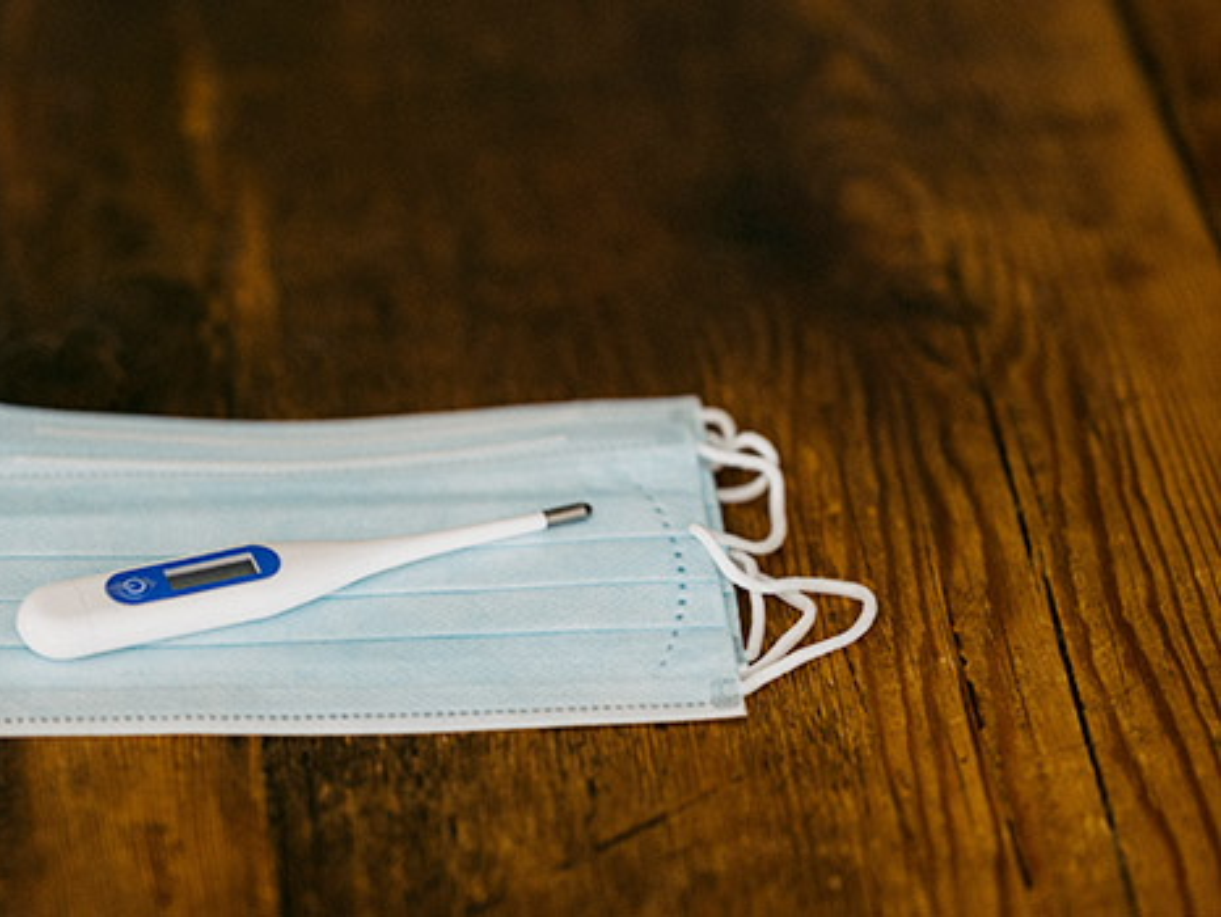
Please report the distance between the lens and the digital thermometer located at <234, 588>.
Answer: Approximately 55 centimeters.
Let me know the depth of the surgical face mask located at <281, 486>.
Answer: Approximately 59 centimeters.
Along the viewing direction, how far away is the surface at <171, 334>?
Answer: Approximately 64 centimeters.
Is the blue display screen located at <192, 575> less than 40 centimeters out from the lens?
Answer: No.
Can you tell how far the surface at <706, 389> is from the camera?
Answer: Approximately 63 centimeters.
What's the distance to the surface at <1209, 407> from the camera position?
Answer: Approximately 62 centimeters.
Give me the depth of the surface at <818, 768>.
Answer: Approximately 54 centimeters.
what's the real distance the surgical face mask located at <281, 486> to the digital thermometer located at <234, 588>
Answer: Approximately 5 centimeters.
